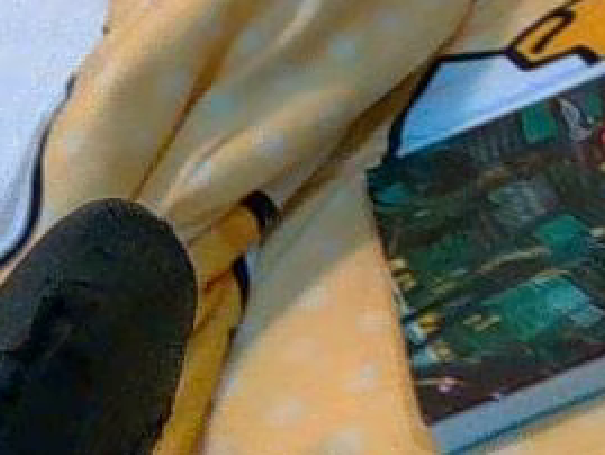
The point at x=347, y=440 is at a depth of 0.282 m.
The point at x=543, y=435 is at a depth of 0.248 m.
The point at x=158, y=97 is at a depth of 0.322 m.
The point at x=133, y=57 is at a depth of 0.322 m.
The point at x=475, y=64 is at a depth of 0.391 m.
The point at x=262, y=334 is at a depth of 0.330 m.
